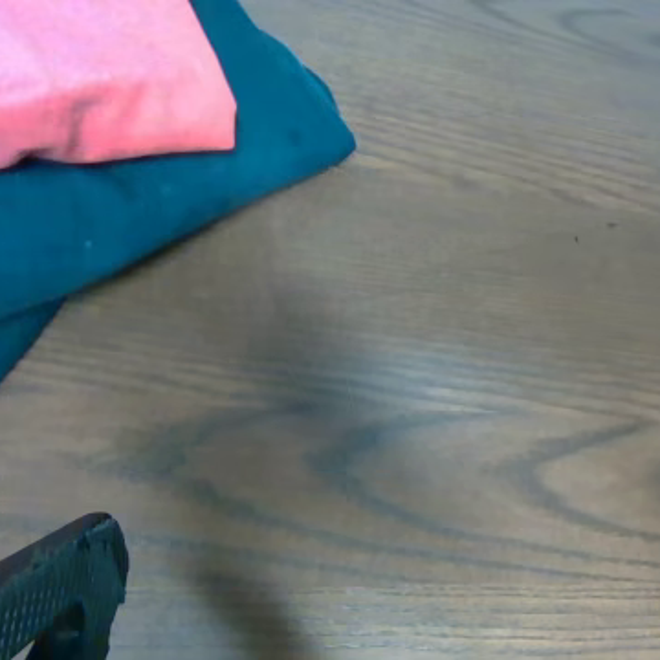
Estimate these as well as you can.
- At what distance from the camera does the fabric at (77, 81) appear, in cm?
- About 26.4cm from the camera.
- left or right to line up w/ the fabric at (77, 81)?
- Left.
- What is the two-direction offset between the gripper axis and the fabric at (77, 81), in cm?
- Shift 14.8cm to the left and 5.6cm up.
